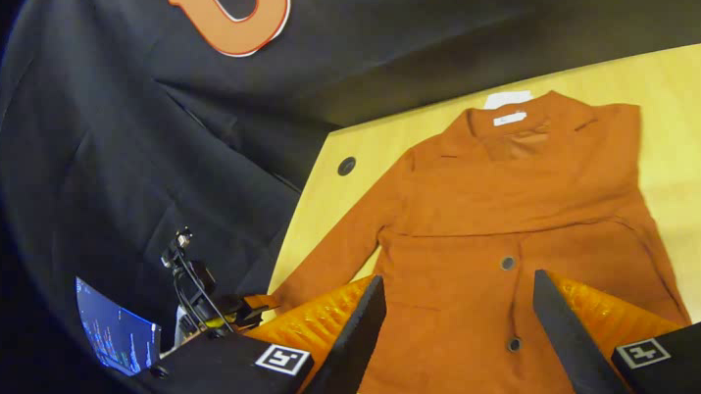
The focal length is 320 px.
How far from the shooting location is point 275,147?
958 mm

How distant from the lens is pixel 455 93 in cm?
60.1

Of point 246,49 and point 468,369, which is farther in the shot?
point 246,49

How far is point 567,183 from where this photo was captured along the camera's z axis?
33.9cm

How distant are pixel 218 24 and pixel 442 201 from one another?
1.950 feet

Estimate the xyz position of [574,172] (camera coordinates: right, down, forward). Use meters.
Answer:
(0.290, -0.027, 0.339)

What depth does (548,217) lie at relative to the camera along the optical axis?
0.338m

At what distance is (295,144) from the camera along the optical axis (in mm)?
945

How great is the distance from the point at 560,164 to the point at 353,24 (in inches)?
16.50

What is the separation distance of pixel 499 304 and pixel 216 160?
0.874m

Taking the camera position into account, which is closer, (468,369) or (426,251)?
(468,369)

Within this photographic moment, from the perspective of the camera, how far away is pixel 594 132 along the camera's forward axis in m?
0.339

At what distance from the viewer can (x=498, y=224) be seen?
387 mm

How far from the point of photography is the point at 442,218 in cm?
45.9

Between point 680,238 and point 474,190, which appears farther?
point 474,190

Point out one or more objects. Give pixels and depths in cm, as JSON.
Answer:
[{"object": "whole garment", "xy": [506, 255], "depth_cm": 36.5}]

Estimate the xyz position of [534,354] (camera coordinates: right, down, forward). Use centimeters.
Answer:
(18.3, 21.8, 27.8)

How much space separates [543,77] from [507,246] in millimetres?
385
